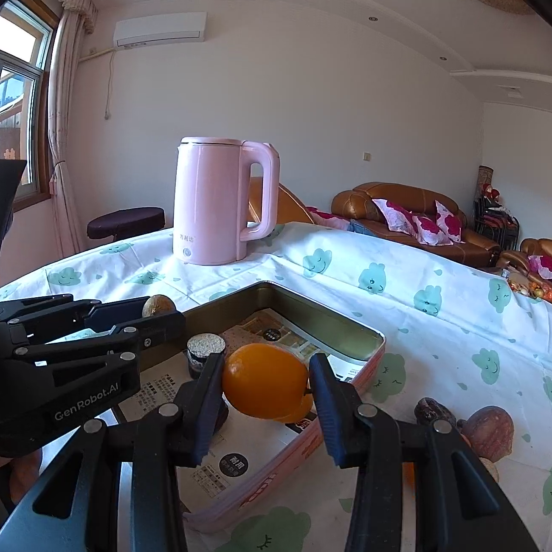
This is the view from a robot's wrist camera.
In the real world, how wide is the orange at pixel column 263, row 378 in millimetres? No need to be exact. 36 millimetres
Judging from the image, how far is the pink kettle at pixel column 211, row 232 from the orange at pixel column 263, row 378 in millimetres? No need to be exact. 351 millimetres
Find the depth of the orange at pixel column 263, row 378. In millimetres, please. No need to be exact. 103 millimetres
